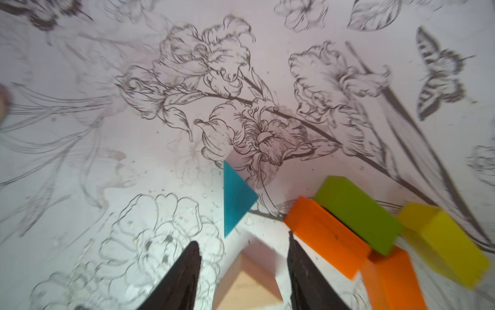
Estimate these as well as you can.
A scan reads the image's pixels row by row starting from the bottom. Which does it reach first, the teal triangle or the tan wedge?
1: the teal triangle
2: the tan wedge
2
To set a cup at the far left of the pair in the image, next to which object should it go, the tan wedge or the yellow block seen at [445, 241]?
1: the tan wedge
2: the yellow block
1
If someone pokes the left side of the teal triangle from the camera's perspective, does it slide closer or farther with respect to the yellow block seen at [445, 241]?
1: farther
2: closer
2
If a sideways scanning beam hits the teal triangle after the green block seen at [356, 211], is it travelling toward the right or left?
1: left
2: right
1
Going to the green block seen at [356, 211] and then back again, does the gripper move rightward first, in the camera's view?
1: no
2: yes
2
